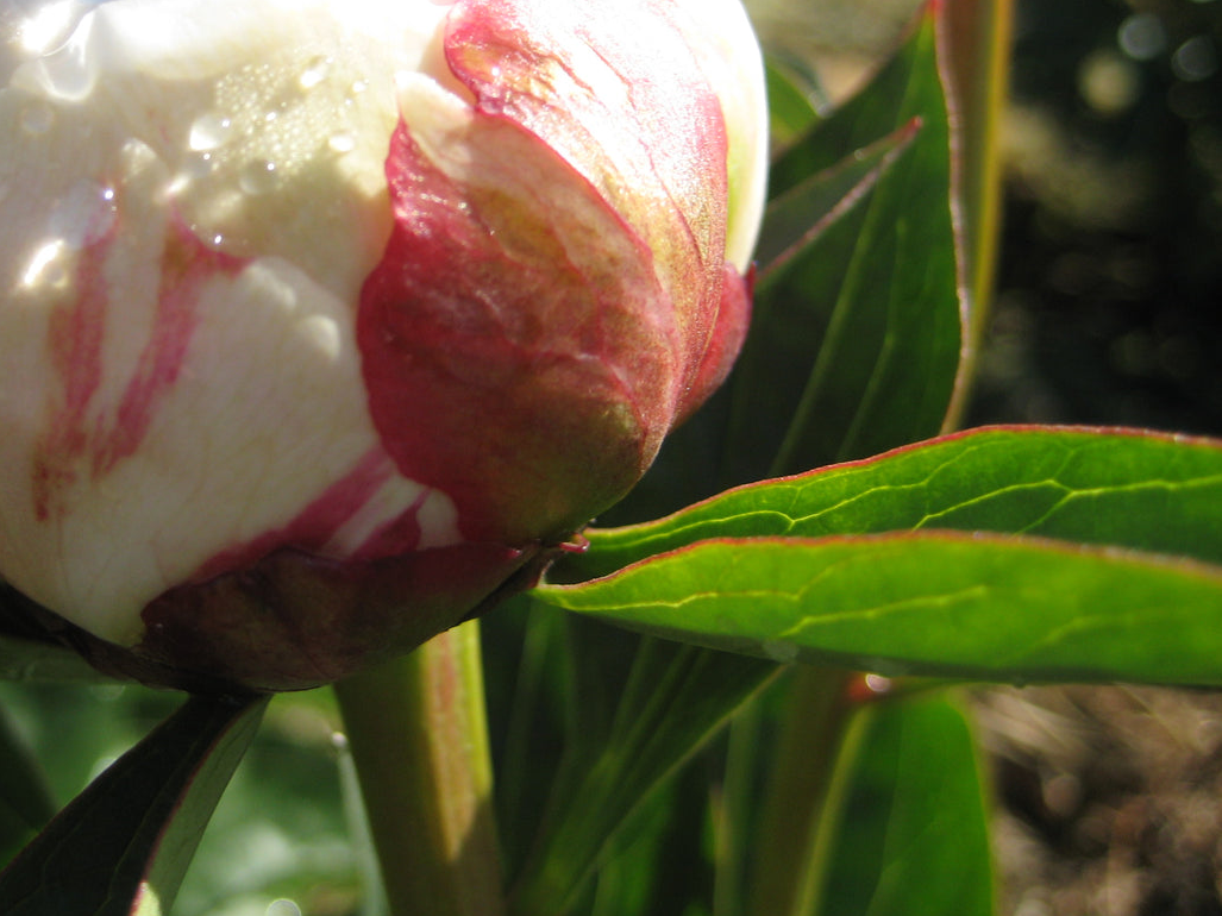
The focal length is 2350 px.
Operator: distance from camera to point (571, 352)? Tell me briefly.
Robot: Approximately 8.3 cm.
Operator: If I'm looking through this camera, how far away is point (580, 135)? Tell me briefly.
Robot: Around 8.3 cm.
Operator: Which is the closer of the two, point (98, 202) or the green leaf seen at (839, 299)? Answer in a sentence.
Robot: Point (98, 202) is nearer the lens.
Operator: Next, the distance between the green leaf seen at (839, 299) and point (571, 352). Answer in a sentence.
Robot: That's roughly 3.5 cm.
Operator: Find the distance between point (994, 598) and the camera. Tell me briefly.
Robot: About 7.4 cm from the camera.
